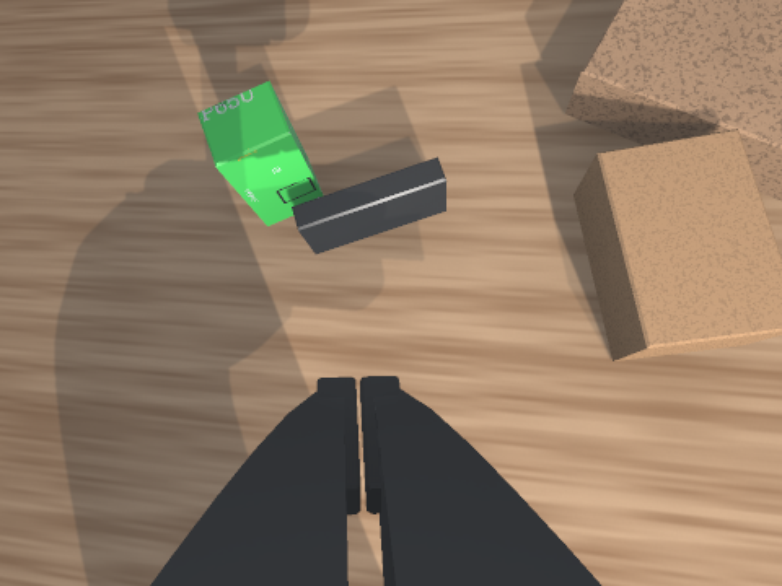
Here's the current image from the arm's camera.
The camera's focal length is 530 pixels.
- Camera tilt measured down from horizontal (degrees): 75 deg
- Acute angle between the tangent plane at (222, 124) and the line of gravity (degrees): 90 deg
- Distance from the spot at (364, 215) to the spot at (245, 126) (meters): 0.05 meters
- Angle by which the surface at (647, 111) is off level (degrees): 90 deg
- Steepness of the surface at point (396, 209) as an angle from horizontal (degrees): 90 deg
